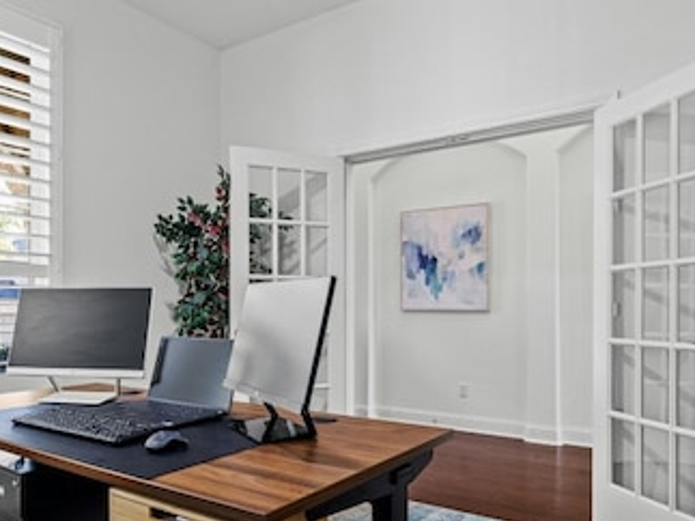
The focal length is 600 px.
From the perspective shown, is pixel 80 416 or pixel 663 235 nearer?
pixel 80 416

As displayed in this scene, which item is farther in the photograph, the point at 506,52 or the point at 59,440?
the point at 506,52

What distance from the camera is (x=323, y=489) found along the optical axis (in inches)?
42.5

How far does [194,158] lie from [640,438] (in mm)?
3181

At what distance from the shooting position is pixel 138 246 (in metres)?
3.80

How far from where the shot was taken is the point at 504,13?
11.4ft

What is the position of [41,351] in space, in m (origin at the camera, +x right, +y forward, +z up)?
(-1.10, 2.05, -0.33)

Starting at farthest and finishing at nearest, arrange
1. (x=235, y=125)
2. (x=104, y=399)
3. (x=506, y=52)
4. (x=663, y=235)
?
(x=235, y=125) → (x=506, y=52) → (x=663, y=235) → (x=104, y=399)

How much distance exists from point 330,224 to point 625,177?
167 centimetres

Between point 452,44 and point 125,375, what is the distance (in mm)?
2667

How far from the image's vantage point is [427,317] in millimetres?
5468

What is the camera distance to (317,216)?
3.95m

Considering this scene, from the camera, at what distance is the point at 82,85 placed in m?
3.54

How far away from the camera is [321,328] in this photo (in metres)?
1.33

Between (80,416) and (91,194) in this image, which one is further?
(91,194)

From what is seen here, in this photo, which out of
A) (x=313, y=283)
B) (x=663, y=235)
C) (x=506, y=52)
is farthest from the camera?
(x=506, y=52)

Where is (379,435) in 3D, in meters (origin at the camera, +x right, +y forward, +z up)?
(0.08, 1.50, -0.45)

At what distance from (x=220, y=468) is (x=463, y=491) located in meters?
2.63

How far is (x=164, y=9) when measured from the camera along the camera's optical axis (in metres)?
3.95

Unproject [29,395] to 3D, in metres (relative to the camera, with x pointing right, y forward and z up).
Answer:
(-1.22, 2.15, -0.51)

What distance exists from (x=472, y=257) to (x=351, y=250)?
1617mm

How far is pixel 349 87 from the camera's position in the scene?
3.98 m

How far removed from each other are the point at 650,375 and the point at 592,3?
71.1 inches
